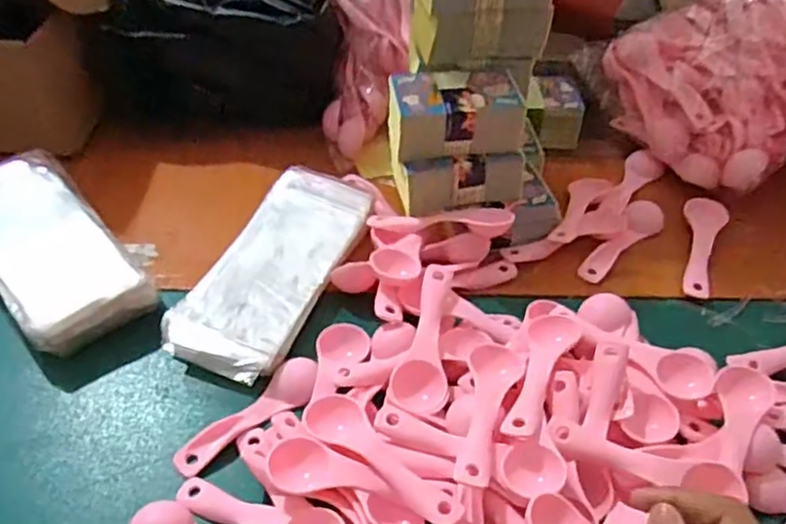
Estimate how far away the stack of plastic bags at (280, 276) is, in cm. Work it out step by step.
Edge pixels: (351, 185), (199, 366)
True size ≈ 17.6 cm
Size in the image = √((351 - 199)² + (366 - 185)²) = 236 px
Focal length ≈ 660 px
Depth = focal length · true size / size in the image = 660 · 17.6 / 236 = 49.2 cm
